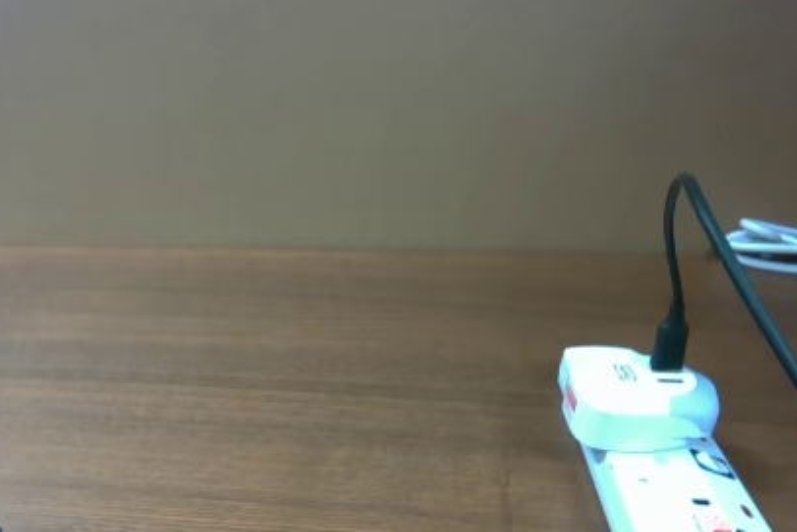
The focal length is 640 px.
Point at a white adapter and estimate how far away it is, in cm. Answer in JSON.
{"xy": [635, 411], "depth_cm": 31.5}
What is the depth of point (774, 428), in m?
0.375
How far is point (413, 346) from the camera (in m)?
0.467
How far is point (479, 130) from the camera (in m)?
0.564
